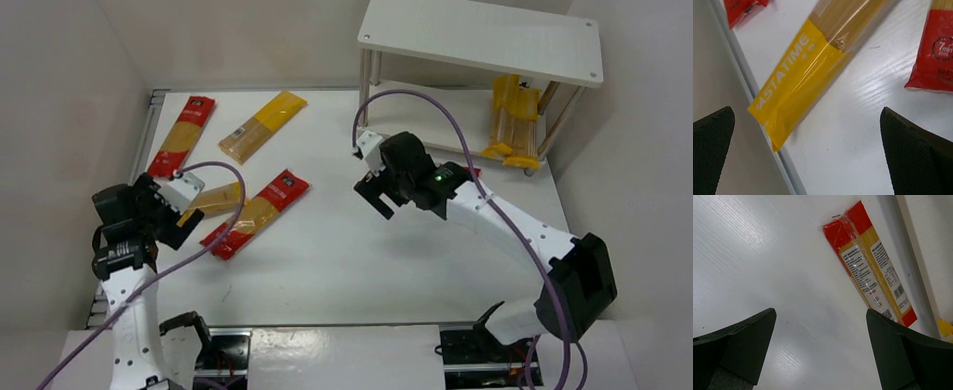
What's the depth of point column 835, row 190 in this frame?
Close to 0.321m.
Along the viewing direction, how far away is the yellow pack at column 848, row 18?
About 0.248m.
Compute the norm of the vector from the yellow pack at column 848, row 18 to point column 933, row 190.
About 0.197m.
Find the distance between point column 699, row 174 and the camera.
Roughly 0.109m from the viewpoint.
How far from point column 711, row 74 is point column 699, row 174?
0.337m or so.
Could you estimate how far point column 929, row 27 is from the camera?
0.225m.
Give the depth of point column 927, row 183 relative to the camera.
The camera is 0.090m from point column 927, row 183.
Judging from the image, how far is point column 874, row 140 from point column 927, row 183?
Looks like 0.199m.
